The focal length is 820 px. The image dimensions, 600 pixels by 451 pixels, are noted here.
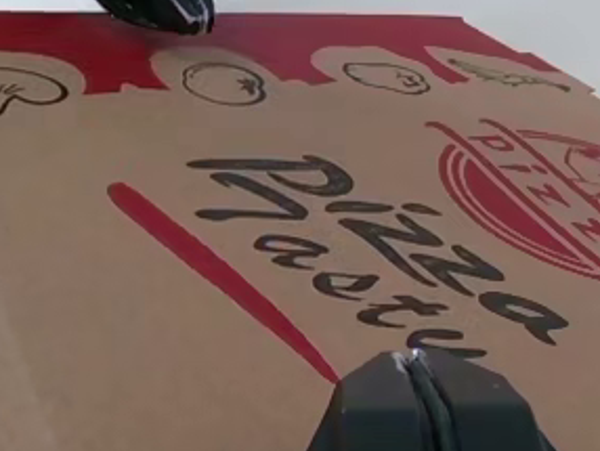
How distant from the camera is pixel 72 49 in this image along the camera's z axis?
0.652ft

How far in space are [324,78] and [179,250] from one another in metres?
0.095

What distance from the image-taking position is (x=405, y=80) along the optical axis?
0.757 ft

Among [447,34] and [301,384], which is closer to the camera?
[301,384]

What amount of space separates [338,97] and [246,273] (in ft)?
0.283

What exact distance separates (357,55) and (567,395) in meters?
0.139

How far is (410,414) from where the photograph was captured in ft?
0.239

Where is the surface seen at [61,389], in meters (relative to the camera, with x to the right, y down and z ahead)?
(-0.032, 0.022, 0.111)

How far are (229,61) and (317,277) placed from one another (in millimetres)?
92

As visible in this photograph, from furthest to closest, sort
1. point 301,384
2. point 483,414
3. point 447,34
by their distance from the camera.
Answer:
point 447,34
point 301,384
point 483,414

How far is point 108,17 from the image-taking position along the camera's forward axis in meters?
0.218

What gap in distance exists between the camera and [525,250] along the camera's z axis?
0.166m

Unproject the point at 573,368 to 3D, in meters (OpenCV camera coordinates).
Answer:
(0.045, 0.024, 0.132)

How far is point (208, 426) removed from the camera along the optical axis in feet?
0.350

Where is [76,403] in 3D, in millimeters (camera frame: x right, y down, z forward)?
(-30, 24, 109)

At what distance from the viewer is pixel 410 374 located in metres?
0.085

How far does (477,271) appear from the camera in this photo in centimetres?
15.5

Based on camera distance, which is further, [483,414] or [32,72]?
[32,72]

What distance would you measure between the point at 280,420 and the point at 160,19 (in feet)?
0.419

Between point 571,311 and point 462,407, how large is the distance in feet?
0.273

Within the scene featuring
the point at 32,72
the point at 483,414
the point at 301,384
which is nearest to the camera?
the point at 483,414

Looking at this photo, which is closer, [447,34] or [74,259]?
[74,259]

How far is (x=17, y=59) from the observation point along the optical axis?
0.190 metres
